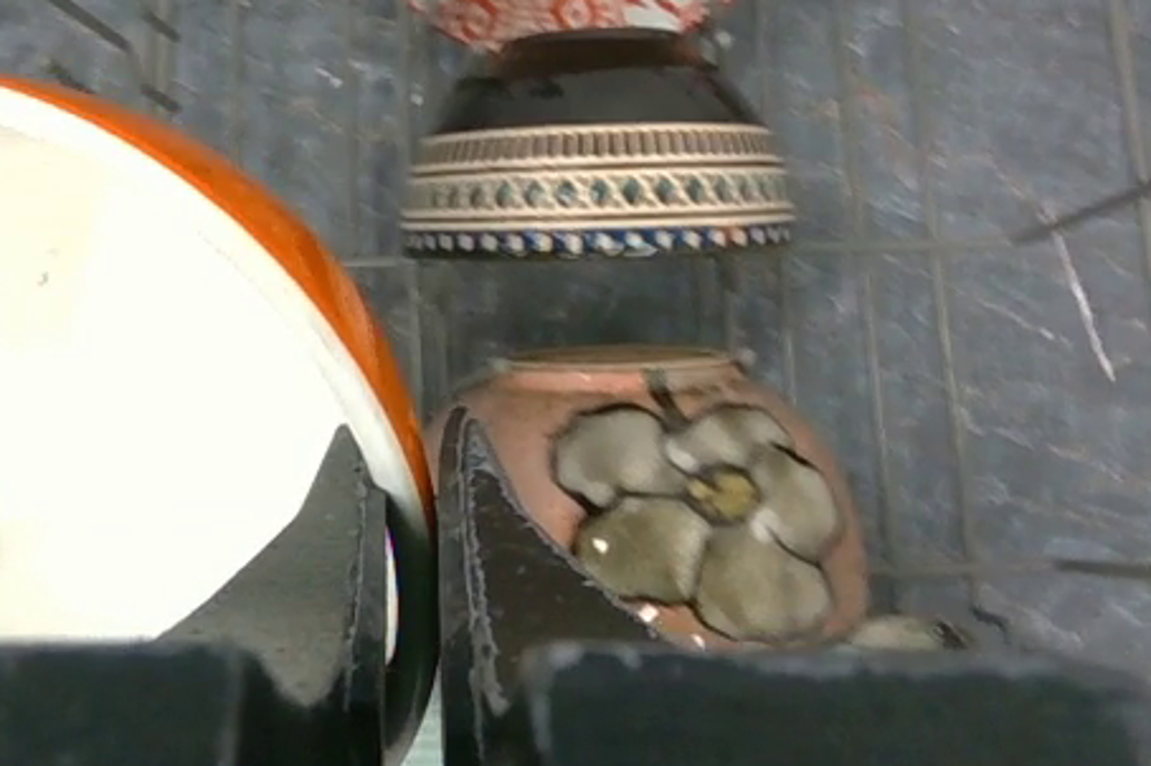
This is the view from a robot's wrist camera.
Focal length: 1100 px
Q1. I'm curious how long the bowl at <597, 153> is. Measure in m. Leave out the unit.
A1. 0.093

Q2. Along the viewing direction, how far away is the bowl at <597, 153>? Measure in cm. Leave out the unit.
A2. 26.8

